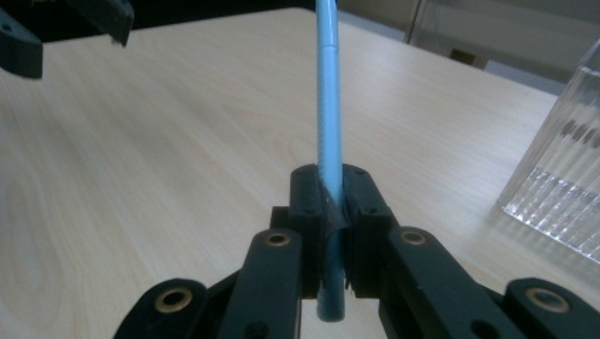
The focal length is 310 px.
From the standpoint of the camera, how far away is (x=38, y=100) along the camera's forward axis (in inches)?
11.75

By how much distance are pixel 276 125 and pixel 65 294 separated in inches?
7.84

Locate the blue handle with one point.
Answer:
(329, 106)

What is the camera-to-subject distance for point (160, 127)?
277 mm

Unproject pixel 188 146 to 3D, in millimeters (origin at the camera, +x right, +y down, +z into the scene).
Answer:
(-93, -19, 259)

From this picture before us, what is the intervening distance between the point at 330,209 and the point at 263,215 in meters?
0.133

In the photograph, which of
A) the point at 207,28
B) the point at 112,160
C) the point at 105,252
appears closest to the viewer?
the point at 105,252

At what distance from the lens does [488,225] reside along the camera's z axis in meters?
0.214

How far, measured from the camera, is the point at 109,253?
17.7cm

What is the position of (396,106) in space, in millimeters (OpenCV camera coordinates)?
(107, -69, 338)

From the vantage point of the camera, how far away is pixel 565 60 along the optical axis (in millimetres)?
1217

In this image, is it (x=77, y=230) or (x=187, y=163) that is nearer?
(x=77, y=230)

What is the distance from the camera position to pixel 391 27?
167.3 cm

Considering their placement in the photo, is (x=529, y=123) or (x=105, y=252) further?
(x=529, y=123)

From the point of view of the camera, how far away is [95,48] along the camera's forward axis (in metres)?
0.403

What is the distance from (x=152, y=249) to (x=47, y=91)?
251mm

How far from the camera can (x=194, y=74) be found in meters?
0.365

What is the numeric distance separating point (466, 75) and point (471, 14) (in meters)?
1.244
